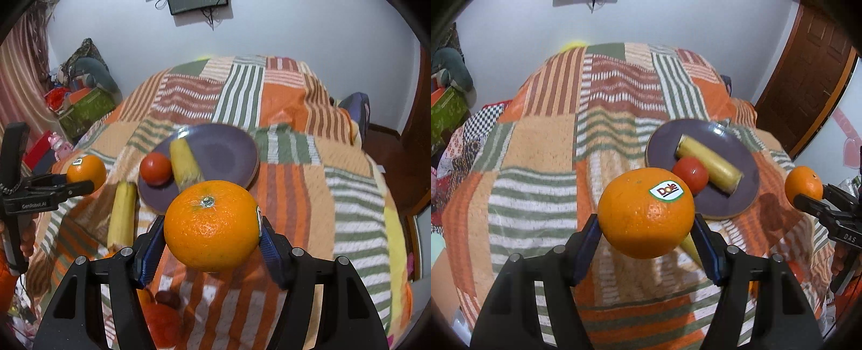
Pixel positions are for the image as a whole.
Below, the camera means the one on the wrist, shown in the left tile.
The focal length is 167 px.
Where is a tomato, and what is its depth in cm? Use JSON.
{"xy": [155, 169], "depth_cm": 22.5}
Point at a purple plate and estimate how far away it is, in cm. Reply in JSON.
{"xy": [229, 153], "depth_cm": 25.3}
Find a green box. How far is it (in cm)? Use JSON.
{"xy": [86, 112], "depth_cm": 104.1}
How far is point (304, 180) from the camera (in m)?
0.200
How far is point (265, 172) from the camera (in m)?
0.222
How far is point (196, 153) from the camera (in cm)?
27.1
